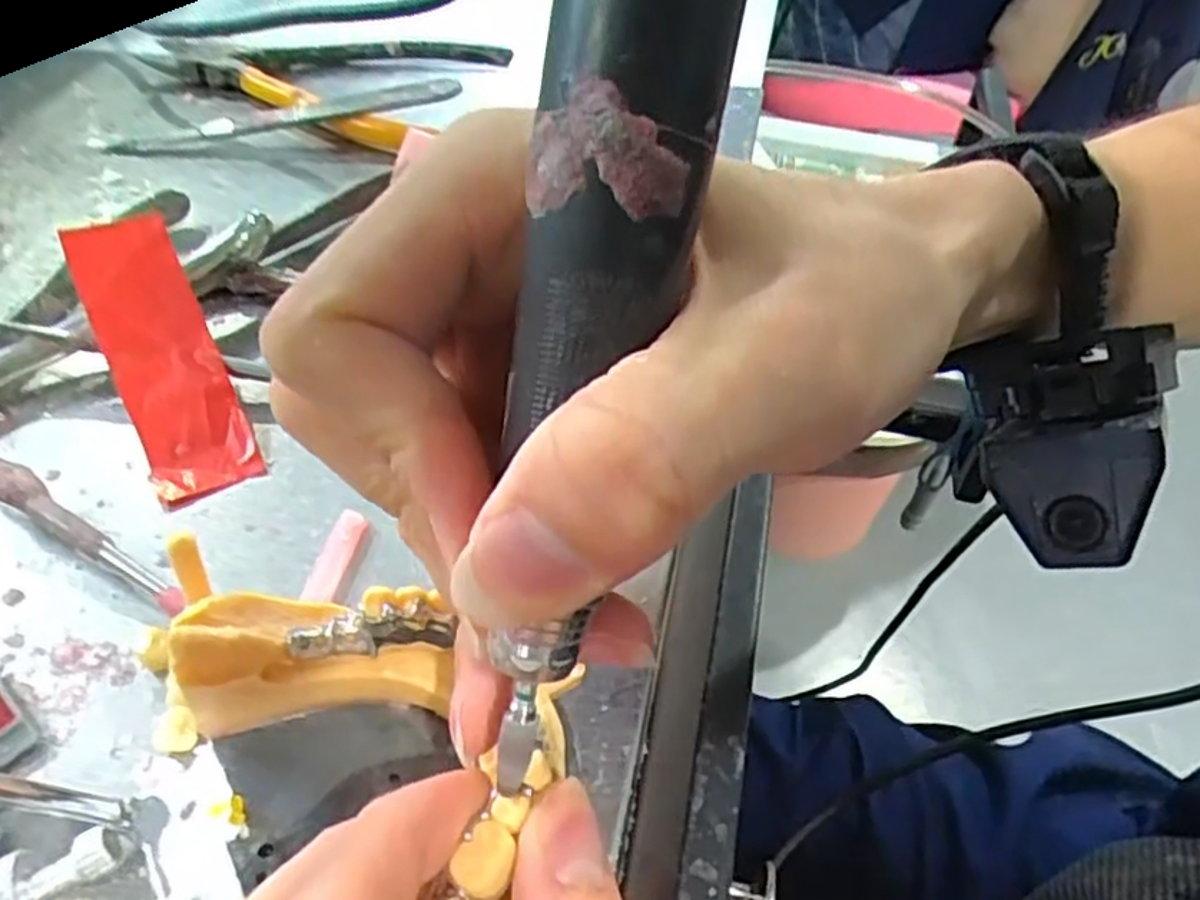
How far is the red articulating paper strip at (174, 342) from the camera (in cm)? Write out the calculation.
Edge pixels: (110, 221), (216, 491)
Actual size ≈ 7.8 cm
Size in pixels = √((216 − 110)² + (491 − 221)²) = 290 px
Focal length ≈ 850 px
Distance from the camera = focal length × actual size / size in pixels = 850 × 7.8 / 290 = 22.9 cm
